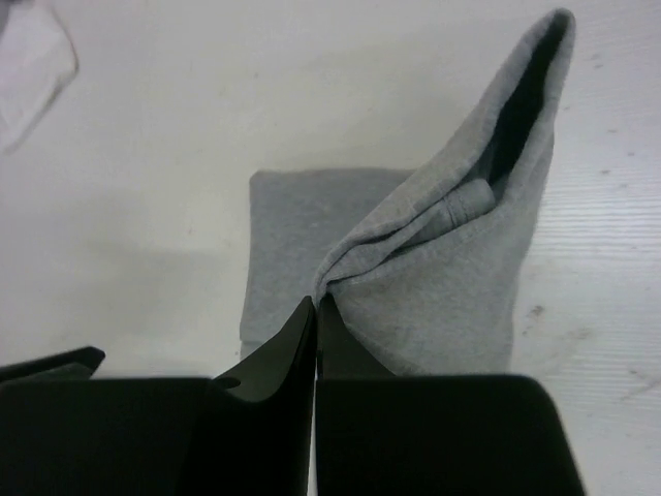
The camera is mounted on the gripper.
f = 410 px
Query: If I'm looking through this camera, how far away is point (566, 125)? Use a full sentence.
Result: The camera is separated from point (566, 125) by 29.6 centimeters.
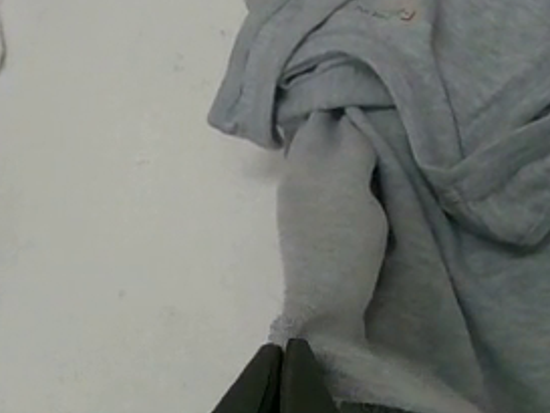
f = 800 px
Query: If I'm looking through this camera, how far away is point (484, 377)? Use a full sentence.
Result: The camera is separated from point (484, 377) by 29.6 centimeters.
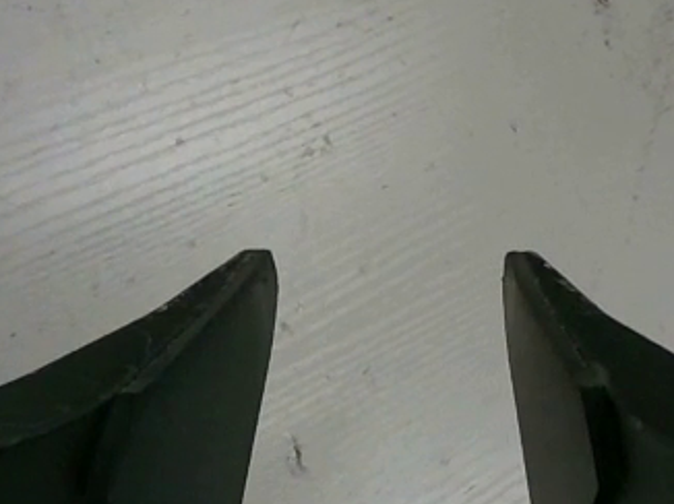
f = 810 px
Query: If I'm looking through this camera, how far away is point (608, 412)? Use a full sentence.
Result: The camera is separated from point (608, 412) by 7.6 centimeters.
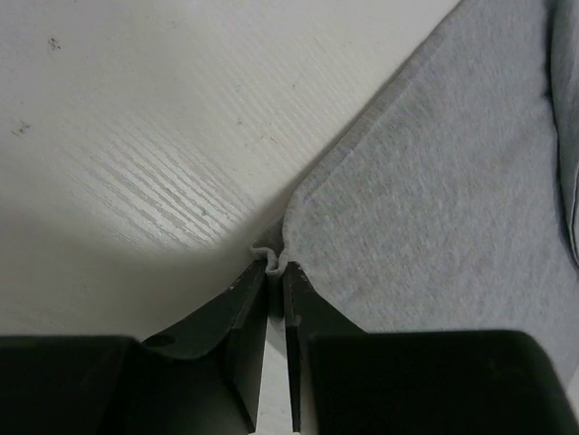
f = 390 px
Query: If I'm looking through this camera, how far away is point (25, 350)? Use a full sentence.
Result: The camera is separated from point (25, 350) by 3.3 centimeters.
